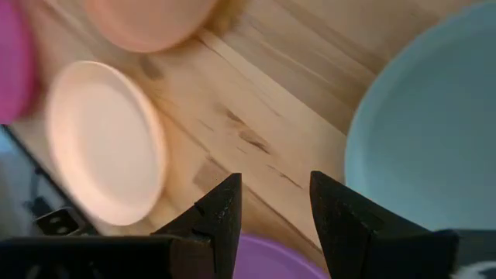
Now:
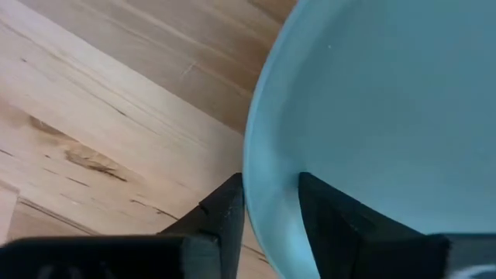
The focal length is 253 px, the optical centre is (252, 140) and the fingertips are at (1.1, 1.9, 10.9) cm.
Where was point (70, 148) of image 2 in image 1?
[243, 130]
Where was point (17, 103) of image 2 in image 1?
[224, 103]
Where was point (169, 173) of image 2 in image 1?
[295, 152]
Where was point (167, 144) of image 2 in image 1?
[299, 135]
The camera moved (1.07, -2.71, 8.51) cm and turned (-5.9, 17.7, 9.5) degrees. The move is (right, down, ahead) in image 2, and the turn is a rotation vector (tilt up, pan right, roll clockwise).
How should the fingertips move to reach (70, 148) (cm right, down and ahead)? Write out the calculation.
In image 1: (243, 130)
Lens distortion: small
Corrected for the turn = (243, 130) rotated by (5.9, -17.7, -9.5) degrees = (157, 111)
Disparity in x = 157 − 70 = 87 px
Pixels from centre = 157 − 252 = -95 px
Depth = (focal length × move right − pixels from centre × move ahead) ÷ disparity = (253 × 1.07 − (-95) × 8.51) ÷ 87 = (270.71 − (-808.45)) ÷ 87 = 1079.16 ÷ 87 = 12.4 cm
Right of the camera ≈ -9.1 cm
Down from the camera ≈ 0.4 cm
Offset = (right, down, depth) − fingertips = (-9.1, 0.4, 12.4) − (1.1, 1.9, 10.9) = (-10.2, -1.5, 1.5) cm
Between the fingers? no
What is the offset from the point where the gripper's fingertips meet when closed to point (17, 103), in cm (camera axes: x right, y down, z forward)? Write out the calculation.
In image 1: (224, 103)
Lens distortion: small
Corrected for the turn = (224, 103) rotated by (5.9, -17.7, -9.5) degrees = (129, 84)
Disparity in x = 129 − 17 = 112 px
Pixels from centre = 129 − 252 = -123 px
Depth = (focal length × move right − pixels from centre × move ahead) ÷ disparity = (253 × 1.07 − (-123) × 8.51) ÷ 112 = (270.71 − (-1046.73)) ÷ 112 = 1317.44 ÷ 112 = 11.8 cm
Right of the camera ≈ -11.1 cm
Down from the camera ≈ -1.8 cm
Offset = (right, down, depth) − fingertips = (-11.1, -1.8, 11.8) − (1.1, 1.9, 10.9) = (-12.2, -3.7, 0.9) cm
Between the fingers? no
